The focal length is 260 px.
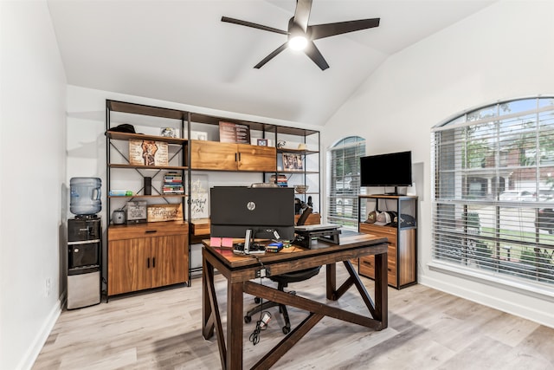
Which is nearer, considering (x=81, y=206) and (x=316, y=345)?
(x=316, y=345)

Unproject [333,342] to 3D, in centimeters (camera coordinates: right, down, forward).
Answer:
(47, 131, 217)

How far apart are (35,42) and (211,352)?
2.79 metres

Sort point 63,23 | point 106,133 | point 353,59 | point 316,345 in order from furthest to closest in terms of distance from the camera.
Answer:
point 353,59, point 106,133, point 63,23, point 316,345

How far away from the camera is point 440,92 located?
10.9ft

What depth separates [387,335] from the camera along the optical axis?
2.27 meters

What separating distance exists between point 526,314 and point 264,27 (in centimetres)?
374

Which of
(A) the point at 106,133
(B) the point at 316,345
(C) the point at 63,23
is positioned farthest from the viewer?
(A) the point at 106,133

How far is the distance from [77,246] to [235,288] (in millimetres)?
2214

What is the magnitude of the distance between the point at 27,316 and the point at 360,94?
476cm

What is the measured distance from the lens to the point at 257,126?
14.2 ft

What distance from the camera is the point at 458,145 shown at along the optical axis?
3.24 metres

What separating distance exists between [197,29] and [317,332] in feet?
11.0

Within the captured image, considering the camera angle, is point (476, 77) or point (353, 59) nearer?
point (476, 77)

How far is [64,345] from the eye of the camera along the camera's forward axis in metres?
2.15

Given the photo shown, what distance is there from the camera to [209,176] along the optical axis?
13.4 ft

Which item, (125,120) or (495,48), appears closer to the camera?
(495,48)

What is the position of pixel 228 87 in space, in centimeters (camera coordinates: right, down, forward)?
(-70, -141, 375)

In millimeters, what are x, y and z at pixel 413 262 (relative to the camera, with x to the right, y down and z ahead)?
(1821, 1041, 3490)

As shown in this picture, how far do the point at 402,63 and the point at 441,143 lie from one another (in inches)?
51.4

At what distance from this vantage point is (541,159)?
2582mm

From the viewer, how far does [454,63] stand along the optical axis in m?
3.19

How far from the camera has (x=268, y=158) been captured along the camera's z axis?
4207 mm
